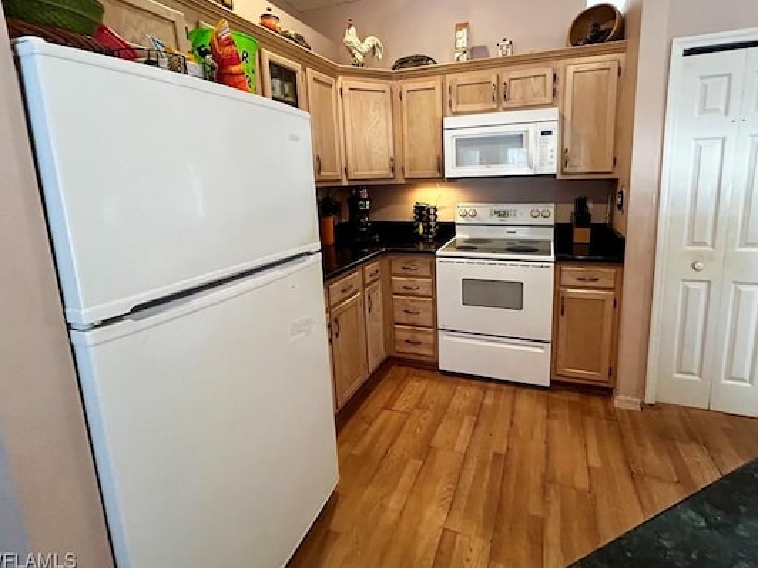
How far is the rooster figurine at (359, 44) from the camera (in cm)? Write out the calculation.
Edge pixels: (351, 19), (351, 64)
Real size ≈ 33.9 cm
Apparent size = 64 − 19 = 45 px
Focal length ≈ 350 px
Depth = focal length × real size ÷ apparent size = 350 × 33.9 ÷ 45 = 263.7 cm
